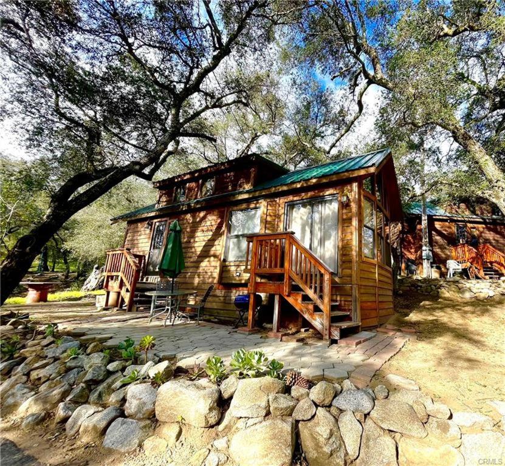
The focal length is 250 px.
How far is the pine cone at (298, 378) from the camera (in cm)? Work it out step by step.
Edges: (284, 379), (312, 382)
True size ≈ 30.9 cm
Size in the image = √((312 - 284)² + (382 - 379)²) = 28 px
Depth = focal length × true size / size in the image = 250 × 30.9 / 28 = 275.9 cm
